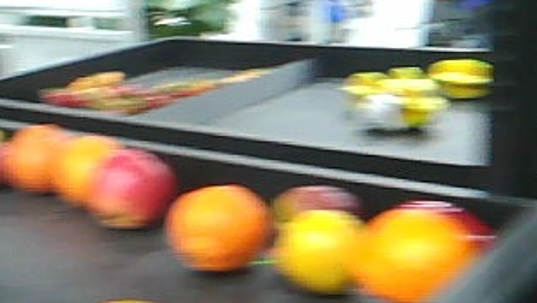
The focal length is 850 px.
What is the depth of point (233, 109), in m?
1.60
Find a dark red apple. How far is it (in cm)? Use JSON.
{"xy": [135, 179], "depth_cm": 99.9}
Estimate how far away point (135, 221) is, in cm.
101.5
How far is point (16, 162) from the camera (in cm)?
116.5
